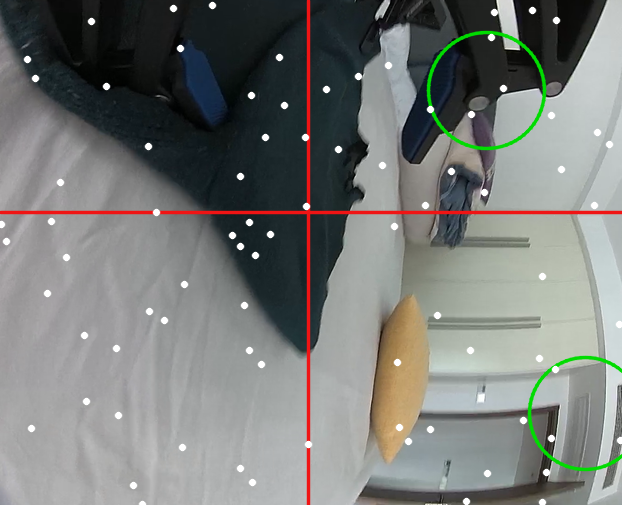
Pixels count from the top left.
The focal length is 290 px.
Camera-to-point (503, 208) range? 7.8 ft
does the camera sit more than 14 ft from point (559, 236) No
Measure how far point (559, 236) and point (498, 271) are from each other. 2.9 ft
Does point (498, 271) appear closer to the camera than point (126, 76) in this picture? No
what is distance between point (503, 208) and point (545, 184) 1.8 ft
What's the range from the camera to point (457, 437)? 7.9 ft
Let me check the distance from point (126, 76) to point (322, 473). 1.3 ft
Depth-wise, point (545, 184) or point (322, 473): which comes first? Point (322, 473)
